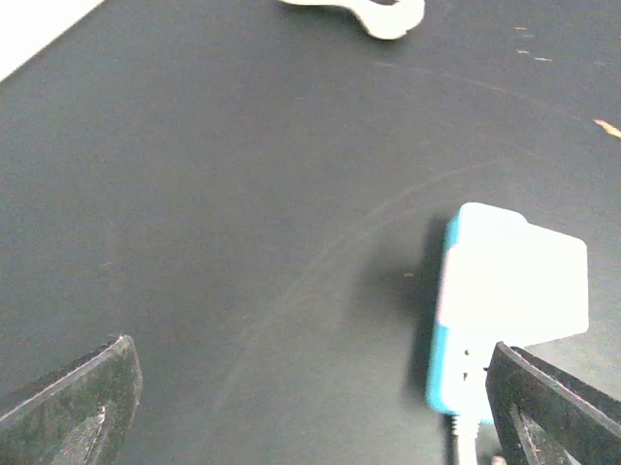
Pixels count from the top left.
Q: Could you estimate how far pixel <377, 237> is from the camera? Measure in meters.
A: 0.324
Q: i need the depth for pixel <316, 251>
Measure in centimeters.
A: 31.7
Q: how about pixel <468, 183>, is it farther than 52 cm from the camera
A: nope
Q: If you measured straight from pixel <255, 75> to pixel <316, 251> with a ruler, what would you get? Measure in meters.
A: 0.211
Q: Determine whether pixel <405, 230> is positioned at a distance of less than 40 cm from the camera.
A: yep
